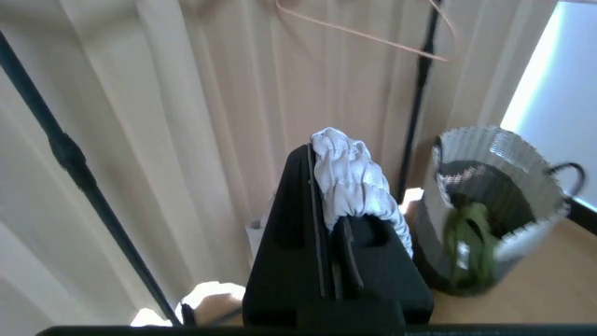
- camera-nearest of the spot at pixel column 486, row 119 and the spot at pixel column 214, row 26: The spot at pixel column 214, row 26.
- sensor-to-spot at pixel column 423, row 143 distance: 1187mm.
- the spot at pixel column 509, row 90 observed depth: 1288mm.
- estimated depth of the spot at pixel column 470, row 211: 711mm.
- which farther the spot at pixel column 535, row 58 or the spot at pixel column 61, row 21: The spot at pixel column 535, row 58.
